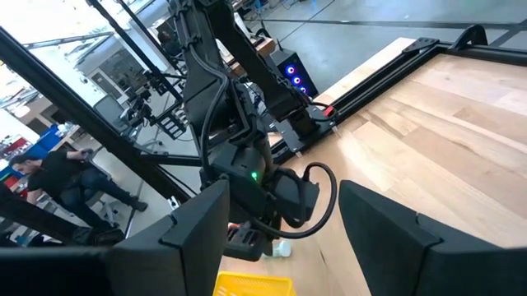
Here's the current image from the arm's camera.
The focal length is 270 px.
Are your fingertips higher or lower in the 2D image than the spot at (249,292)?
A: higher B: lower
A: higher
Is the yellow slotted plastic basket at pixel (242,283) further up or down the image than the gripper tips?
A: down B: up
A: down
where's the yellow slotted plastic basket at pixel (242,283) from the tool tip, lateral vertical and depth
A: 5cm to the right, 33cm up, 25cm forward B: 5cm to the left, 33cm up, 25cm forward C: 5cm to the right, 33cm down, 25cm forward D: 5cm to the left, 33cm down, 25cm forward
D: 5cm to the left, 33cm down, 25cm forward
